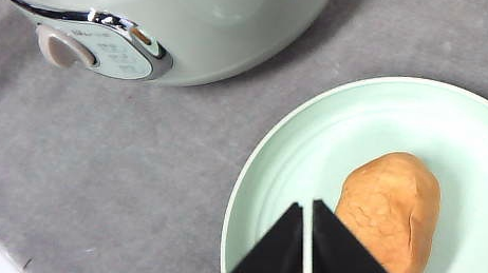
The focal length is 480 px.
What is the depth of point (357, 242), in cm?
10.1
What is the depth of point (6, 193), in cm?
37.8
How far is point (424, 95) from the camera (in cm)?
30.3
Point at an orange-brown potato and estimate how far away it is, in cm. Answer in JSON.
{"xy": [389, 203], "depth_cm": 23.8}
